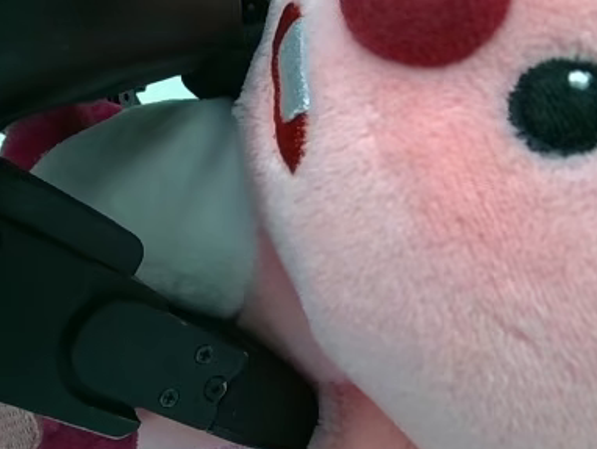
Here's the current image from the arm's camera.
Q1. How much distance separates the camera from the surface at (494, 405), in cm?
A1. 6.8

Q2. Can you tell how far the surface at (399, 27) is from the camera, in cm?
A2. 6.6

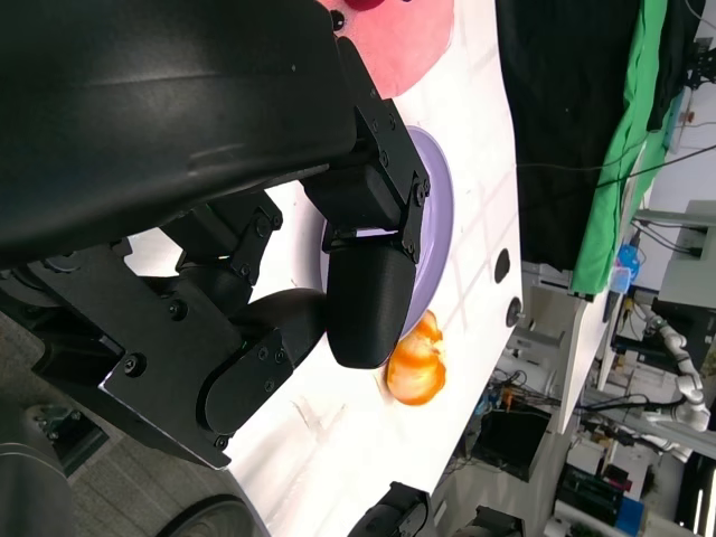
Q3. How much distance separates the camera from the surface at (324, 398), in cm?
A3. 39.9

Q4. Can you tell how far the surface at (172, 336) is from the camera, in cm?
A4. 8.5

